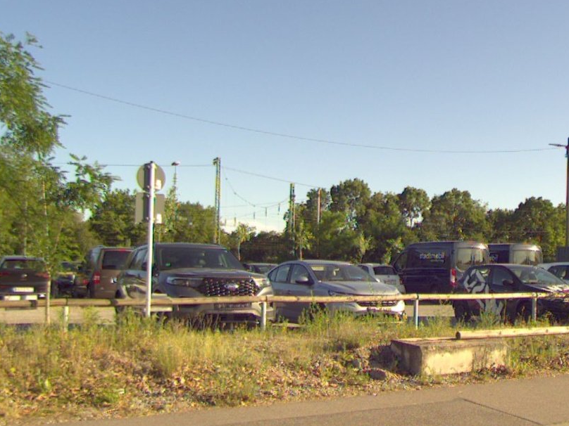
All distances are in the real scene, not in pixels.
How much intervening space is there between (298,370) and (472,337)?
101 inches

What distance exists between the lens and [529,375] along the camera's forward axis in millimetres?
8797

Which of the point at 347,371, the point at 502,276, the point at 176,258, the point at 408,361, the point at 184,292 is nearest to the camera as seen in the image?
the point at 347,371

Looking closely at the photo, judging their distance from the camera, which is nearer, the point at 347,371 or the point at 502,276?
the point at 347,371

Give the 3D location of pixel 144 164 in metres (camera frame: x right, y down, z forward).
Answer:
(-1.99, -0.66, 10.53)

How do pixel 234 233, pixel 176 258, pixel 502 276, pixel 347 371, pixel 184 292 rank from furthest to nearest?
pixel 234 233 > pixel 502 276 > pixel 176 258 > pixel 184 292 > pixel 347 371

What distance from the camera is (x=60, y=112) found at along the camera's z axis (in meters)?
9.88

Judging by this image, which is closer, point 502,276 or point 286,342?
point 286,342

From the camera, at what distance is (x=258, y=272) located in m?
12.4

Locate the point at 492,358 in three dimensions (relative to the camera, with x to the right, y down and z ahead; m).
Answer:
(2.97, 2.01, 9.53)

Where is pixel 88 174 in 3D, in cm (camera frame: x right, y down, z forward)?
(-247, -45, 935)

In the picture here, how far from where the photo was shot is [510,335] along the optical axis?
439 inches

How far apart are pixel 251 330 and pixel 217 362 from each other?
170 centimetres

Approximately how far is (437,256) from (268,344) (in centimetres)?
1832

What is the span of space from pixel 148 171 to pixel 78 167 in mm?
1125

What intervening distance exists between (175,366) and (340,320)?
280cm

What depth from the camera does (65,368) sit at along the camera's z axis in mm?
8024

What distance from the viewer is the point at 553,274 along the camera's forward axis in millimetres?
16158

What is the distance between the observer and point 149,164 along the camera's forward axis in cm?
1050

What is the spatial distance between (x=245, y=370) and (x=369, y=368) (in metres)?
1.70

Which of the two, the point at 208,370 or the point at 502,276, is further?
the point at 502,276

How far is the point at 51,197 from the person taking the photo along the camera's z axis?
31.4ft

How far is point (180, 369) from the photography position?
27.7 ft
